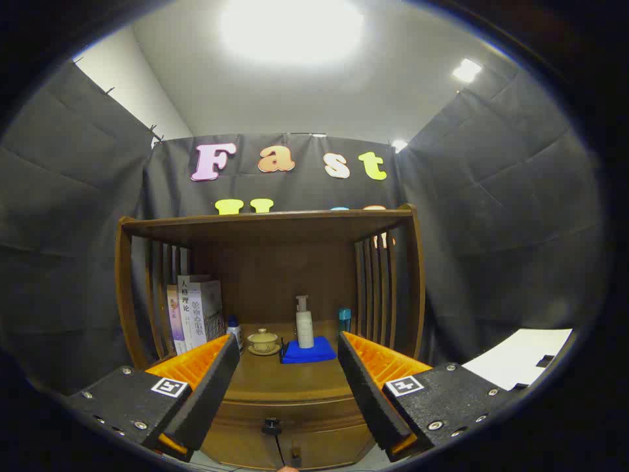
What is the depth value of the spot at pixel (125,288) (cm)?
I'd say 26.7cm.

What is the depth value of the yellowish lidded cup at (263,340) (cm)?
I'd say 49.3cm.

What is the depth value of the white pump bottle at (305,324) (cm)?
I'd say 54.9cm.

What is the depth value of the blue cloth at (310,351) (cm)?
I'd say 49.7cm.

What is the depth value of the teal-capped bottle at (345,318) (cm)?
I'd say 55.6cm.

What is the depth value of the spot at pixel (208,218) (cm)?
I'd say 32.0cm.

